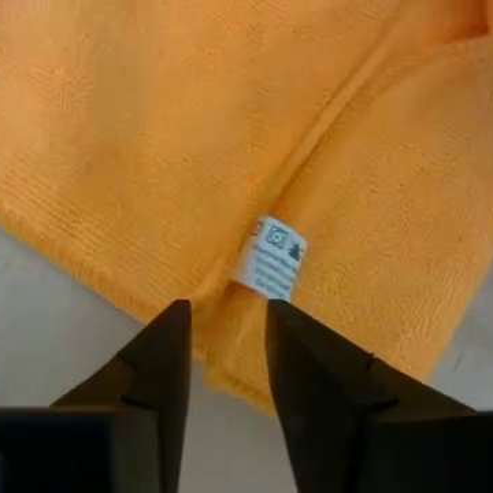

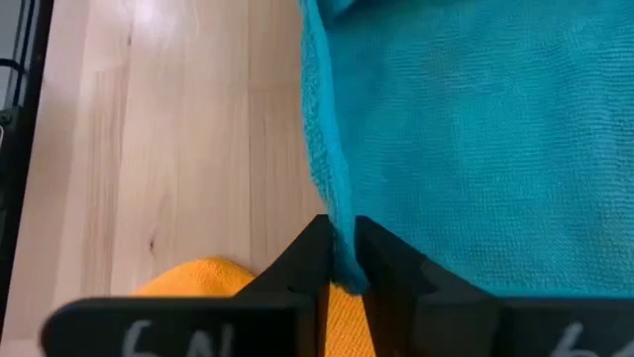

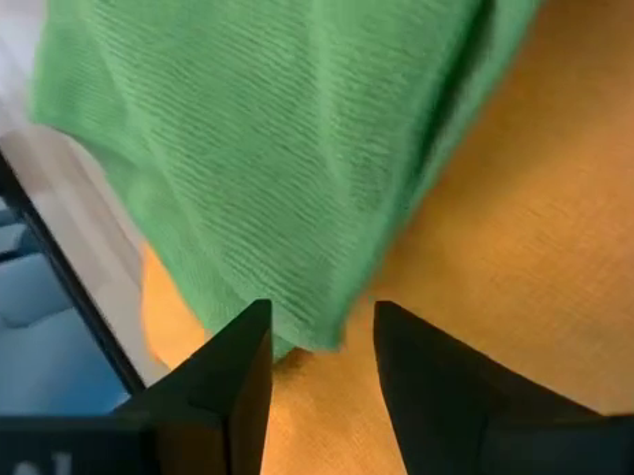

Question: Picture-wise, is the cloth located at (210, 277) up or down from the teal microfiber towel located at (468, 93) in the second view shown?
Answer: down

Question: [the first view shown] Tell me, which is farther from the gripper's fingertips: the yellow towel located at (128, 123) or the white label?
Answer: the yellow towel

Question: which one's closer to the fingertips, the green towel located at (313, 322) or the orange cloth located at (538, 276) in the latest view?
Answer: the green towel

